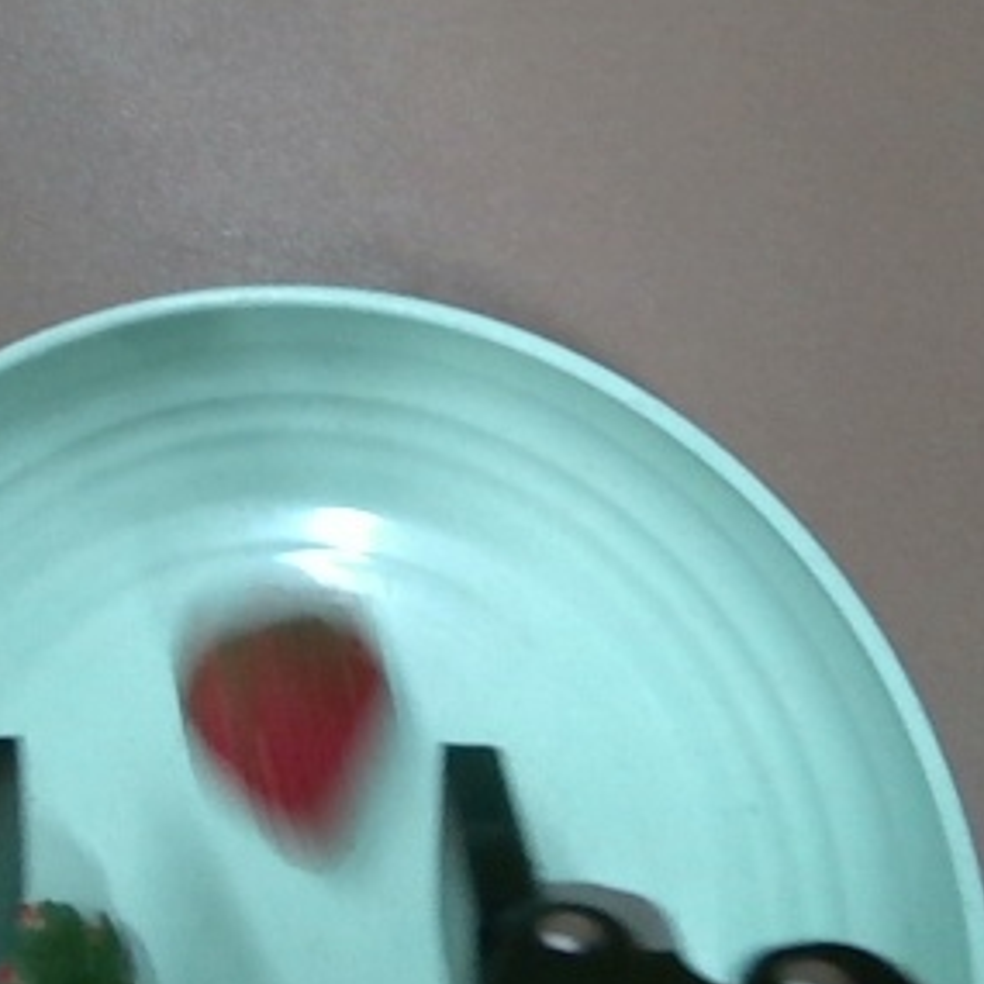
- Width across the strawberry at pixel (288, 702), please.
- About 3.2 cm across.
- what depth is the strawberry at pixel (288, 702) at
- The camera is 21.0 cm from the strawberry at pixel (288, 702).
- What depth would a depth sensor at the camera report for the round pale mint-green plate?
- Estimated at 21.2 cm.
